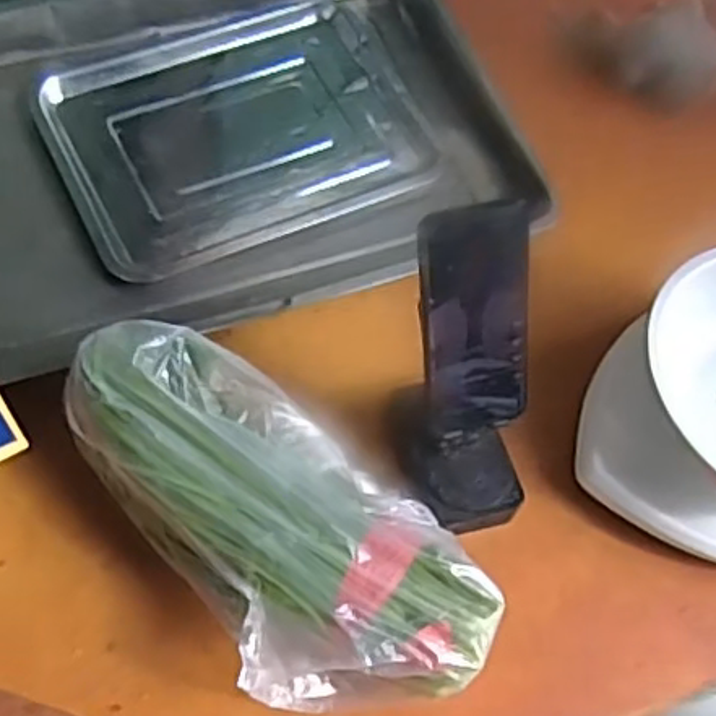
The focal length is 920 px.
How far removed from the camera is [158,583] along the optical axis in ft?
2.258

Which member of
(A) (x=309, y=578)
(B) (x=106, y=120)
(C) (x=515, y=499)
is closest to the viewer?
(A) (x=309, y=578)

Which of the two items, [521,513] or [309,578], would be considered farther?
[521,513]

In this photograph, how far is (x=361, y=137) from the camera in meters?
0.944

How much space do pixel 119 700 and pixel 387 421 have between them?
295 mm

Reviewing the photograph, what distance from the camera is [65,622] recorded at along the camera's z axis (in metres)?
0.659

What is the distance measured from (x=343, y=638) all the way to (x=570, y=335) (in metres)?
0.376

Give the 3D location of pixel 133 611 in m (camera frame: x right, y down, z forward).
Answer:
(-0.169, 0.191, 0.675)

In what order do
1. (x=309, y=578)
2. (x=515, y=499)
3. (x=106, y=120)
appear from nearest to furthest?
(x=309, y=578)
(x=515, y=499)
(x=106, y=120)

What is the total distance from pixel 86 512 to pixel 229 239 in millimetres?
291

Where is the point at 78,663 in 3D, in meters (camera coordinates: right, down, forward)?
(-0.203, 0.222, 0.644)

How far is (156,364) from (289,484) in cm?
12.6

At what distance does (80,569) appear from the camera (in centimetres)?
68.1

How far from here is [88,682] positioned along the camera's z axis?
0.636 m

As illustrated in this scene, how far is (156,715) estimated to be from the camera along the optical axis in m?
0.634

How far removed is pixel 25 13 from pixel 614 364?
2.153 feet

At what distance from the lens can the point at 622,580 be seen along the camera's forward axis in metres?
0.727

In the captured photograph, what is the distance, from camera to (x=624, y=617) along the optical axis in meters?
0.712

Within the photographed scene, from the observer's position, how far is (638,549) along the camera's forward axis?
2.446 ft

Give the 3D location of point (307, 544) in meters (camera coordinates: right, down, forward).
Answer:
(-0.034, 0.125, 0.610)

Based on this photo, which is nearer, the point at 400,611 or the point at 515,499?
the point at 400,611

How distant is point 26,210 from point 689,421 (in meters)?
0.601
